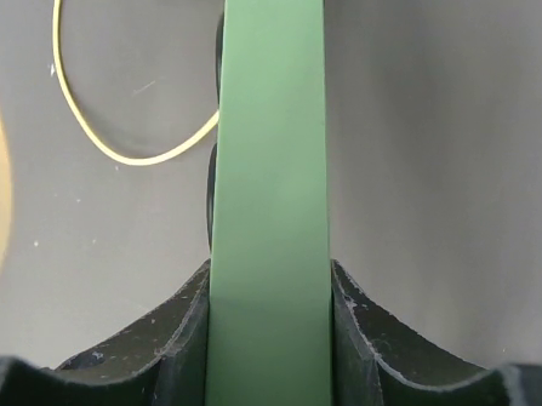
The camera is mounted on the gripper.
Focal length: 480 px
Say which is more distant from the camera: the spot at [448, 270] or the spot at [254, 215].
The spot at [448, 270] is farther.
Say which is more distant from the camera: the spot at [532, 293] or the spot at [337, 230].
The spot at [337, 230] is farther.
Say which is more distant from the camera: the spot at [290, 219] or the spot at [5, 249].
The spot at [5, 249] is farther.
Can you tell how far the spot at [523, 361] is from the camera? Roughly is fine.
The spot at [523, 361] sits about 182 mm away.
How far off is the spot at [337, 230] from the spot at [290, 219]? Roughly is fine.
Roughly 105 mm in a straight line.
